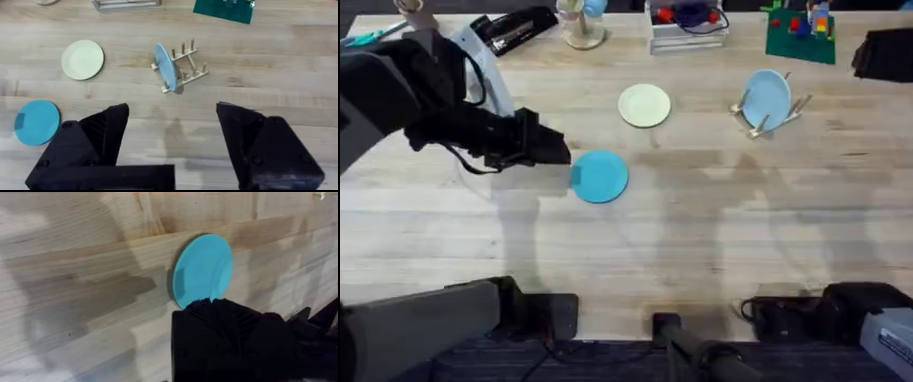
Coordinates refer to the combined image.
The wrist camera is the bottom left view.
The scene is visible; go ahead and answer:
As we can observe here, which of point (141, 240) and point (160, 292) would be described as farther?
point (160, 292)

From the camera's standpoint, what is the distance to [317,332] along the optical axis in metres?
0.498

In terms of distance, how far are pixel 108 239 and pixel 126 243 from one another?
1.9 centimetres

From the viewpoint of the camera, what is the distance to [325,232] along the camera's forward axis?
19.49 inches

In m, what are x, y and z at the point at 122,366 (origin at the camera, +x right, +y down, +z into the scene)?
(-0.058, 0.102, 0.251)

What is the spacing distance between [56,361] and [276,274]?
16.67 inches

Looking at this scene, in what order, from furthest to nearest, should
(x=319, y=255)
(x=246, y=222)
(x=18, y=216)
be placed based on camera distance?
(x=319, y=255)
(x=246, y=222)
(x=18, y=216)

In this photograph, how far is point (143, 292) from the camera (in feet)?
0.762

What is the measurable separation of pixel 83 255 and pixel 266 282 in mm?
361

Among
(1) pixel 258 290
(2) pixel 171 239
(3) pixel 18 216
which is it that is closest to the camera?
(3) pixel 18 216

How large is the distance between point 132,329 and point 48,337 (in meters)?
0.090

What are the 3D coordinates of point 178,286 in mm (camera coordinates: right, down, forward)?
(14, -3, 255)

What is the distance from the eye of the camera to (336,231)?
54.3 centimetres

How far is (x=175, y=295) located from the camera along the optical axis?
0.255 m

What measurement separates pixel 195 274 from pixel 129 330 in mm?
116

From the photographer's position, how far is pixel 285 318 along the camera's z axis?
530mm

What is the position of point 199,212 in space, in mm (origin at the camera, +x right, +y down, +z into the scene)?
(41, -98, 244)

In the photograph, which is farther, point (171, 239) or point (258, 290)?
point (258, 290)

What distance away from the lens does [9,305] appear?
0.160 m

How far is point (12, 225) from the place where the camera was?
0.480 ft

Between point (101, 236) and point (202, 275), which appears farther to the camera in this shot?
point (202, 275)

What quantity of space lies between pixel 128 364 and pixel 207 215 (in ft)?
0.732

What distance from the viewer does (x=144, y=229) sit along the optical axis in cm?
20.8
